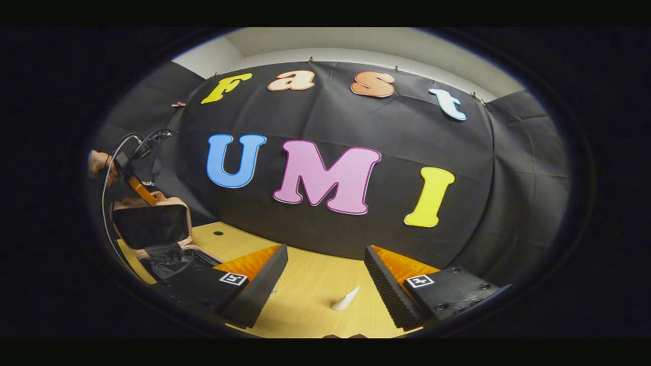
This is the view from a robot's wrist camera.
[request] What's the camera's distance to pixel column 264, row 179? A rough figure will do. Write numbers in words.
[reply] sixty-five centimetres
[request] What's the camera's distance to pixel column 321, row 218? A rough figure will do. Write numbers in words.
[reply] sixty-three centimetres
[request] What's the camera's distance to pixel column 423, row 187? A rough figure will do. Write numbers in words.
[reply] fifty-four centimetres
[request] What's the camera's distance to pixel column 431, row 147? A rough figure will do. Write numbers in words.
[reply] fifty-one centimetres
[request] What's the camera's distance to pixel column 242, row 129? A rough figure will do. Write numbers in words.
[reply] sixty centimetres
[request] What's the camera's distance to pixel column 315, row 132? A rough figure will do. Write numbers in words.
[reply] fifty-eight centimetres
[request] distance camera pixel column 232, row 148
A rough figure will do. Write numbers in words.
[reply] sixty-one centimetres
